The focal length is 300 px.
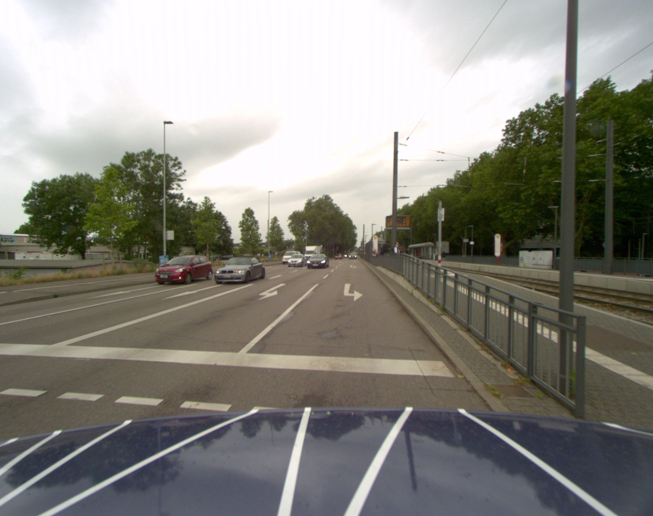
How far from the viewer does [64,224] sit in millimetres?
39670

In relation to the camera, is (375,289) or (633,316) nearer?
(633,316)

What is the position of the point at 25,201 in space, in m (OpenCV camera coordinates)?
(-42.17, -7.88, 39.22)

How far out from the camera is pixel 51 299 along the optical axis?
10.4m

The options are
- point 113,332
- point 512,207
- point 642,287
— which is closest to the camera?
point 113,332

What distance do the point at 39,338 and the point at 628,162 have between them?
50189 millimetres

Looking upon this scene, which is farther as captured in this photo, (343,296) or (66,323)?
(343,296)

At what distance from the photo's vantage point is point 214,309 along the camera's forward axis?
8.79 m

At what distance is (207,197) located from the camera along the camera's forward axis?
1298 inches

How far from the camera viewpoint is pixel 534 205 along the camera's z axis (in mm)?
37559

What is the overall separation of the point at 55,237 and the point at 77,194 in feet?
24.9

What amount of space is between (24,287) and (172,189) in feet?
119

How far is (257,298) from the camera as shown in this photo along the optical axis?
1084cm

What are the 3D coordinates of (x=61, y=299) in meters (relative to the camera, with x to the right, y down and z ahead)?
(-10.06, 1.59, 10.71)

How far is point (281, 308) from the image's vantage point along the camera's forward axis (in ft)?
29.2

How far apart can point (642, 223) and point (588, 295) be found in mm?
65462

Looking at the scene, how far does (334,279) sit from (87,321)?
42.7 ft

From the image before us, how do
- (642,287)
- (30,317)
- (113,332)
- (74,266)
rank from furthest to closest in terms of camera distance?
(74,266)
(642,287)
(30,317)
(113,332)

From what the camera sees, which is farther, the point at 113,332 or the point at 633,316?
the point at 633,316

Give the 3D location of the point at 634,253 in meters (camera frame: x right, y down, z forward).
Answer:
(57.17, -0.77, 59.81)

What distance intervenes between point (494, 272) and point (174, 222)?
1669 inches

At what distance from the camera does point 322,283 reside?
1610cm

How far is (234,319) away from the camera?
7422 mm
